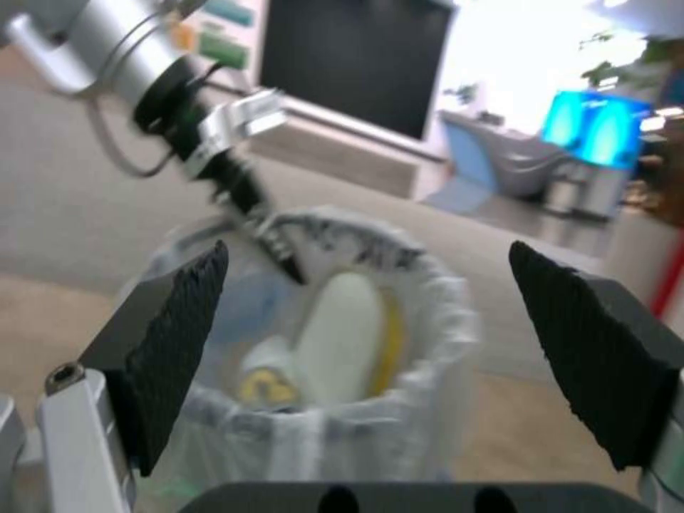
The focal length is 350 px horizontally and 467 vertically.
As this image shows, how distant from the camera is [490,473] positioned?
2.432 ft

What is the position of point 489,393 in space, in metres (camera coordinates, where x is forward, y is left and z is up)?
(0.983, -0.429, -0.294)

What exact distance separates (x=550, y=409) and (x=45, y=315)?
1358 mm

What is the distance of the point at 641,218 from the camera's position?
1.404m

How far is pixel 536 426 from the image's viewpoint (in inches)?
35.83

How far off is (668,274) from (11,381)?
1980mm

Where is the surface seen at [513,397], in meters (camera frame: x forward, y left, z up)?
(0.991, -0.504, -0.305)

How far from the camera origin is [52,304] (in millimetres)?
857

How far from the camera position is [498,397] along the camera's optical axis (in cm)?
97.3

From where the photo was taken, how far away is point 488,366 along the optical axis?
1.091 m

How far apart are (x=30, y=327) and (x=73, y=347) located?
0.406ft

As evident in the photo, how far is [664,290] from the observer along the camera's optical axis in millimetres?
1269

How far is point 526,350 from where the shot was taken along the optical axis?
49.21 inches

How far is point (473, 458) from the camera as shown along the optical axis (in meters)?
0.766

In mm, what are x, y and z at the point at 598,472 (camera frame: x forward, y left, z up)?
(817, -625, -389)
